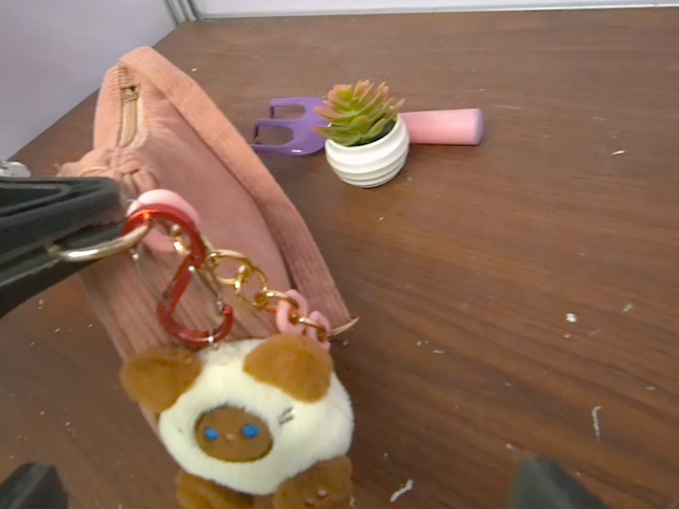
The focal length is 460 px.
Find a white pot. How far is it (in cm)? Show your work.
Pixel: (365, 165)
Opposite edges: (333, 168), (408, 146)
Size in pixels = √((408 - 333)² + (168 - 146)²) = 78 px
Real size ≈ 5.9 cm
Distance = focal length · real size / size in pixels = 460 · 5.9 / 78 = 34.8 cm
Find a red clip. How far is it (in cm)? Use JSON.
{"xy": [194, 337], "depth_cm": 15.7}
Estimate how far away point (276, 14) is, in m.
0.738
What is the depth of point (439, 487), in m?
0.224
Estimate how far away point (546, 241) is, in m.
0.297
